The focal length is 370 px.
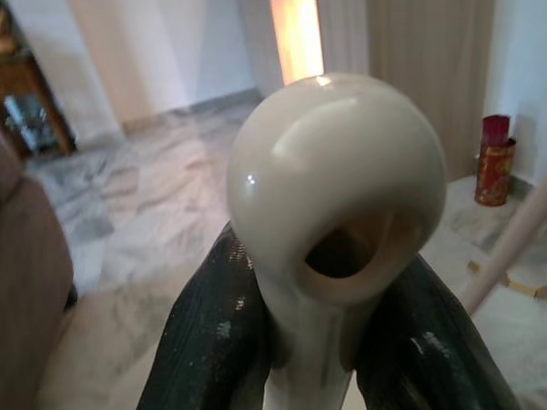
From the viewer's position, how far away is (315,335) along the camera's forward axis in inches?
2.46

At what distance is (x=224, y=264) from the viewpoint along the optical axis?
2.58 inches

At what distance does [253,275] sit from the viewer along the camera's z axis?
0.064 m

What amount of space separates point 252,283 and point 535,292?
1125 millimetres

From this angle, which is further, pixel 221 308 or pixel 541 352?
pixel 541 352

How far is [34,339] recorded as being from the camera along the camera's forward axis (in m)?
0.870

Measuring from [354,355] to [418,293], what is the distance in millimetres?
19

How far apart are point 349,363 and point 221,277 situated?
33 millimetres

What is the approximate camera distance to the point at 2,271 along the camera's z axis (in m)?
0.828

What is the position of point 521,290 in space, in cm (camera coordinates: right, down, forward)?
(64.1, 22.2, 95.0)

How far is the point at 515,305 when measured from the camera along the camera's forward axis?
0.921m

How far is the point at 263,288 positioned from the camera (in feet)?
0.190

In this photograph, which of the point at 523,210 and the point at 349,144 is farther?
the point at 523,210

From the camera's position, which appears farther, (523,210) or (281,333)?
(523,210)

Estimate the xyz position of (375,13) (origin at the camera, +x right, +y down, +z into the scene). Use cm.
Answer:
(29.4, -55.4, 105.1)

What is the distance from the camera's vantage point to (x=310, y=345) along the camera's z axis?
65 mm

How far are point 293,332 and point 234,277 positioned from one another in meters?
0.014
